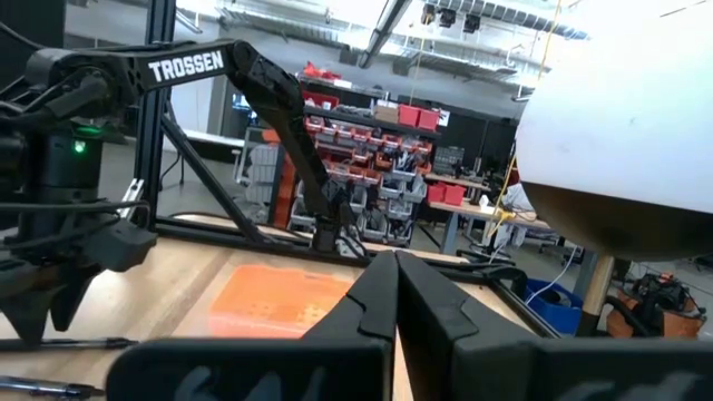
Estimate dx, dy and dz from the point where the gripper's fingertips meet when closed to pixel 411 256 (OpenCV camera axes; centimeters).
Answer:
(0.4, -0.3, -0.7)

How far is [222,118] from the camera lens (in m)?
4.31

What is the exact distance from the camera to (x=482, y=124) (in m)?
4.00

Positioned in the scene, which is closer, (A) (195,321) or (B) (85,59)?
(B) (85,59)

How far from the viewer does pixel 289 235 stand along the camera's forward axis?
0.81 m

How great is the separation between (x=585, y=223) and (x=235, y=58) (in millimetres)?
428

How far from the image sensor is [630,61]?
0.816 ft

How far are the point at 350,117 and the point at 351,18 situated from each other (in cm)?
249.9

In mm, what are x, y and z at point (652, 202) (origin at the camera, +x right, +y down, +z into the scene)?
(196, 0, 238)

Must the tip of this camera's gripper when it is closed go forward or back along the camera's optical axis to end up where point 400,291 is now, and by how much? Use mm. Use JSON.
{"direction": "back", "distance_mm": 23}

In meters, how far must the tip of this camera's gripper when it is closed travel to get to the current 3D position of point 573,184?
0.22

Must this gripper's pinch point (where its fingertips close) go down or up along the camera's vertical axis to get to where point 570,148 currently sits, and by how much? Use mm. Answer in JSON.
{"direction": "up", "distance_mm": 58}

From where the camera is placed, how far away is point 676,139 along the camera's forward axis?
0.23 m

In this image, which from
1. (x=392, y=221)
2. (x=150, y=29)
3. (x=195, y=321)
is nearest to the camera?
(x=195, y=321)

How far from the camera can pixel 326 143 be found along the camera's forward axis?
7.895ft

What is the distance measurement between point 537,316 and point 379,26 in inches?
160.91

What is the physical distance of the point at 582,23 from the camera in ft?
11.84

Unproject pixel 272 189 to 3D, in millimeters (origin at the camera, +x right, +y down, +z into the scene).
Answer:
(-619, -86, 2587)

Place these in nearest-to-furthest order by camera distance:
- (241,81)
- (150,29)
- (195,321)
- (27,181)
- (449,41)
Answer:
(27,181)
(195,321)
(241,81)
(150,29)
(449,41)

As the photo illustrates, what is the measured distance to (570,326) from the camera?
91.30 inches

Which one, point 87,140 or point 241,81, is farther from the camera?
point 241,81

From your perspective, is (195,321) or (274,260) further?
(274,260)

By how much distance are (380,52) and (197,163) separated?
4219 mm

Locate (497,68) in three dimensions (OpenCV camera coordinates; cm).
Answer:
(167.3, -160.7, 430.7)

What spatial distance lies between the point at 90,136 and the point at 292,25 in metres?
4.61

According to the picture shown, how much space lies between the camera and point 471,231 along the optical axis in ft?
12.40

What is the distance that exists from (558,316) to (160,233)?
7.946ft
